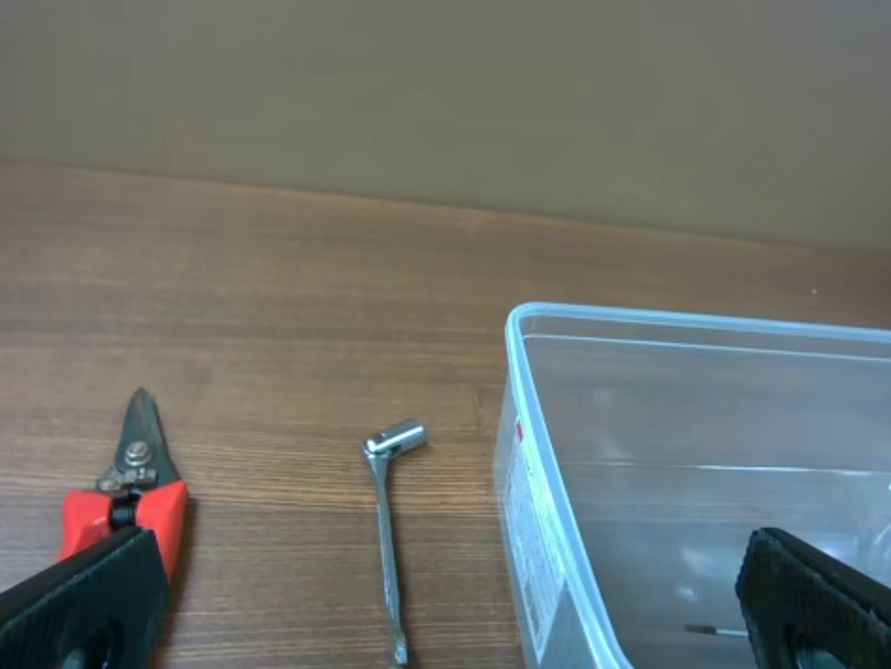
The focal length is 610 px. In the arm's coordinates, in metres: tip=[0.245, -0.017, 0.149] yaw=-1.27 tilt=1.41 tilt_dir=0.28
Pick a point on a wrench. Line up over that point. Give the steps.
Wrench: at (404, 436)
Where the gripper would land: below the image
Offset right in the image ≈ -0.006 m
Offset up in the image ≈ 0.180 m
Image right, in the arm's axes = (cos(yaw), sin(yaw)) = (cos(-1.27), sin(-1.27)) = (0.296, -0.955)
Image up, in the arm's axes = (-sin(yaw), cos(yaw)) = (0.955, 0.296)
Move = offset right × image right + offset up × image up = -0.006 × (0.296, -0.955) + 0.180 × (0.955, 0.296) = (0.170, 0.059) m
Goal = tip + move = (0.245, -0.017) + (0.170, 0.059) = (0.415, 0.042) m
Length of the move = √(0.170² + 0.059²) = 0.180 m
Lined up before moving (within 0.02 m)? 0.180 ≥ 0.02, so no
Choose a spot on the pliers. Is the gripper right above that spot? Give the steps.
Pliers: at (140, 496)
Where the gripper would land: below the image
Offset right in the image ≈ -0.121 m
Offset up in the image ≈ 0.124 m
Image right, in the arm's axes = (cos(yaw), sin(yaw)) = (cos(-1.27), sin(-1.27)) = (0.296, -0.955)
Image up, in the arm's axes = (-sin(yaw), cos(yaw)) = (0.955, 0.296)
Move = offset right × image right + offset up × image up = -0.121 × (0.296, -0.955) + 0.124 × (0.955, 0.296) = (0.083, 0.152) m
Goal = tip + move = (0.245, -0.017) + (0.083, 0.152) = (0.328, 0.135) m
Length of the move = √(0.083² + 0.152²) = 0.173 m
Lined up (within 0.02 m)? 0.173 ≥ 0.02, so no
